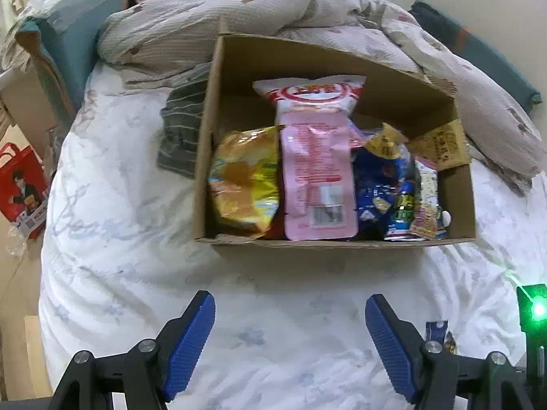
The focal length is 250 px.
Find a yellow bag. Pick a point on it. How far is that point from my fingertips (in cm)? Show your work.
Where the fingertips would meet: pixel (289, 297), depth ≈ 13.1 cm
Yellow bag: pixel (244, 183), depth ≈ 18.3 cm
Ahead = object depth - fingertip depth = 18.3 - 13.1 = 5.2 cm
Right of the fingertips ≈ -3.4 cm
Down from the fingertips ≈ -7.1 cm
Straight-line distance = √(ahead² + right² + down²) = √(5.2² + (-3.4)² + (-7.1)²) = 9.4 cm
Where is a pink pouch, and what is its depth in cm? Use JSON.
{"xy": [318, 183], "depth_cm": 20.2}
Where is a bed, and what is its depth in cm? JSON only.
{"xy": [127, 236], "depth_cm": 22.7}
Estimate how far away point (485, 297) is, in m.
0.270
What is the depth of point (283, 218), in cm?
21.3
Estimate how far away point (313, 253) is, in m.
0.262
